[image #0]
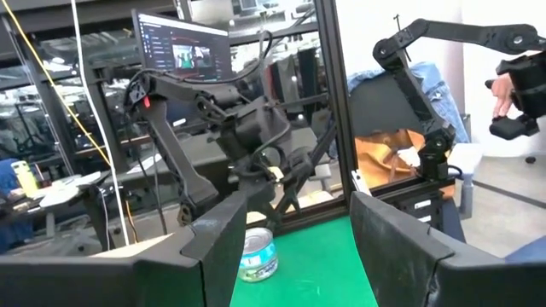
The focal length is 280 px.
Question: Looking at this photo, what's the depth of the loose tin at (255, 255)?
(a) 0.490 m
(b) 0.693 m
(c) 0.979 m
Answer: (a) 0.490 m

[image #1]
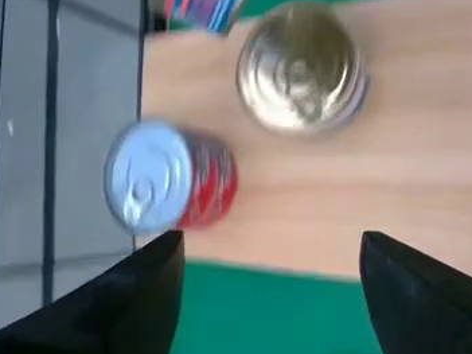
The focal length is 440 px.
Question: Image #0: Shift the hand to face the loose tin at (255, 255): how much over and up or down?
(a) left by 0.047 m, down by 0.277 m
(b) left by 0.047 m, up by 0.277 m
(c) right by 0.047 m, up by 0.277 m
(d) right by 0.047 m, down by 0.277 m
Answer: (a) left by 0.047 m, down by 0.277 m

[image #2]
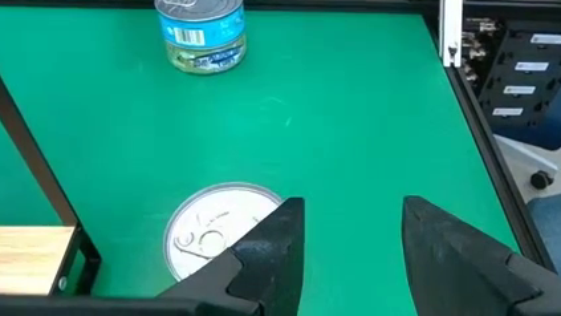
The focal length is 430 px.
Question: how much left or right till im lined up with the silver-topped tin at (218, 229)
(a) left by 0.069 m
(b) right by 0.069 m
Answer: (a) left by 0.069 m

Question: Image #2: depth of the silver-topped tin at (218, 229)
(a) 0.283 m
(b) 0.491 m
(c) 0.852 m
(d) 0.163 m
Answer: (a) 0.283 m

